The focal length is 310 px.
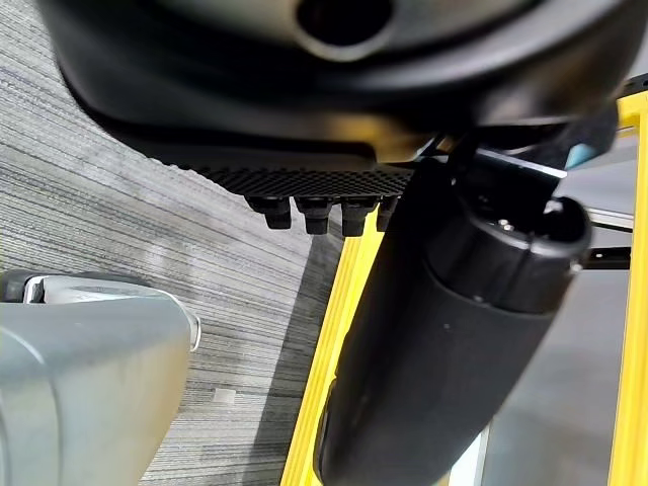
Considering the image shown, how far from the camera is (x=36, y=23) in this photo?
433 mm

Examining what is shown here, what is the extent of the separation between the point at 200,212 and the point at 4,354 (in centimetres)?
48.6

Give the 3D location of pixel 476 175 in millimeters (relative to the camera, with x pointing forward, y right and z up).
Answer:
(65, 29, 17)

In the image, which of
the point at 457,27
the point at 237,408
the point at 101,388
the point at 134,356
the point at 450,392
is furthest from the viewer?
the point at 237,408

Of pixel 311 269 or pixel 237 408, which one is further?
pixel 311 269

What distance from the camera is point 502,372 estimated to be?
0.087 meters

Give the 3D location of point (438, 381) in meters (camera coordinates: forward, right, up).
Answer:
(0.091, 0.029, -0.037)

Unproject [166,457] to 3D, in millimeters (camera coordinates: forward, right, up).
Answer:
(541, -306, -355)

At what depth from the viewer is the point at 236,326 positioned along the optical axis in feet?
2.045

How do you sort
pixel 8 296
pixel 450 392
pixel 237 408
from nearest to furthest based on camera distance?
1. pixel 450 392
2. pixel 8 296
3. pixel 237 408

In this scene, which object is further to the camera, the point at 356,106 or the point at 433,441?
the point at 433,441

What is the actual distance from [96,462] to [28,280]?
0.388 m

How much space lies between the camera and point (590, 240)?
67 mm

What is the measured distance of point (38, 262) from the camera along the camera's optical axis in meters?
0.437

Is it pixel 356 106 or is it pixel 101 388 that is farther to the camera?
pixel 101 388

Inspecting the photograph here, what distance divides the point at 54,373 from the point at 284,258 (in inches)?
21.93

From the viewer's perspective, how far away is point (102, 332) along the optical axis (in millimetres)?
184

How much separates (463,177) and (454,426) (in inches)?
3.01

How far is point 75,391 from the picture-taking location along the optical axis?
14.7cm

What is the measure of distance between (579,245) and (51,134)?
63.1 centimetres

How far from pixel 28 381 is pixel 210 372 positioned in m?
0.509

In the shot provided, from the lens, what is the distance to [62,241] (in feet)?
1.488

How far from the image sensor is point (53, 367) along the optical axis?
140 mm
